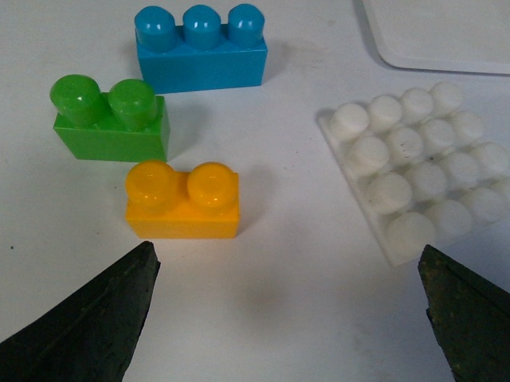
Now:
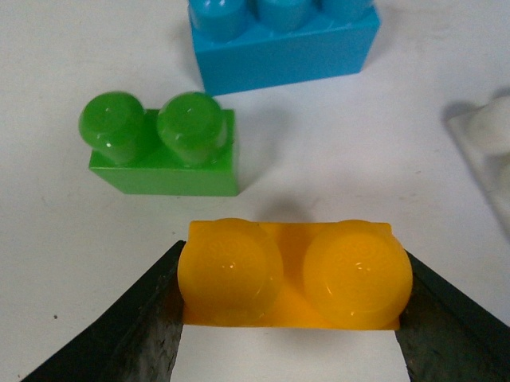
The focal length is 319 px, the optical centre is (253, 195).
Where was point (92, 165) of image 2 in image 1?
[55, 125]
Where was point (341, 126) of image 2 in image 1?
[245, 119]
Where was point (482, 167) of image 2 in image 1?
[338, 149]
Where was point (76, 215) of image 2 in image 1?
[36, 173]
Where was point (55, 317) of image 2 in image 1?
[11, 247]
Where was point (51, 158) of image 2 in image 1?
[15, 131]
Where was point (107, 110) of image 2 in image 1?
[72, 84]
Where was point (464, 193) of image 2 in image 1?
[326, 166]
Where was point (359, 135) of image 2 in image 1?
[258, 126]
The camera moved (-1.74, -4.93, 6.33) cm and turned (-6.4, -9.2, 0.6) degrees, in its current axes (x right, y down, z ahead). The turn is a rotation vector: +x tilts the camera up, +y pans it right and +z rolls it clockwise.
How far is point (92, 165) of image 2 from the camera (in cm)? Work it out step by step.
Match in image 1: (55, 125)
Lens distortion: small
Without the rotation = (55, 125) rotated by (6.4, 9.2, -0.6) degrees = (115, 96)
Parallax in y = 96 - 165 = -69 px
Pixels from centre = 96 - 195 = -99 px
Depth = (focal length × move down - pixels from centre × move ahead) / parallax = (319 × (-4.93) - (-99) × 6.33) / (-69) = (-1572.67 - (-626.67)) / (-69) = -946 / (-69) = 13.7 cm
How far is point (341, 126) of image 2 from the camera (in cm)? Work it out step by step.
Match in image 1: (245, 119)
Lens distortion: small
Without the rotation = (245, 119) rotated by (6.4, 9.2, -0.6) degrees = (296, 79)
Parallax in y = 79 - 126 = -47 px
Pixels from centre = 79 - 195 = -116 px
Depth = (focal length × move down - pixels from centre × move ahead) / parallax = (319 × (-4.93) - (-116) × 6.33) / (-47) = (-1572.67 - (-734.28)) / (-47) = -838.39 / (-47) = 17.8 cm
